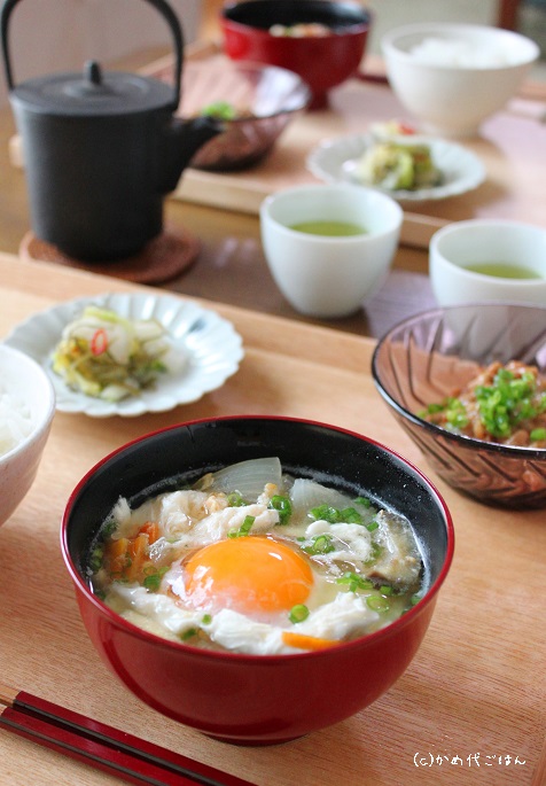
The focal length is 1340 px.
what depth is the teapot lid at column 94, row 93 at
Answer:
around 80.9 cm
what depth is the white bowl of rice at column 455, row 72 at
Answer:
around 96.8 cm
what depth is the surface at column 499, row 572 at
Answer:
around 62.0 cm
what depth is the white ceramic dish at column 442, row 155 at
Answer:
around 95.2 cm
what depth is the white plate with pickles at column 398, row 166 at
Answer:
around 91.1 cm
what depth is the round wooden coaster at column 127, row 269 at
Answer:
around 85.6 cm
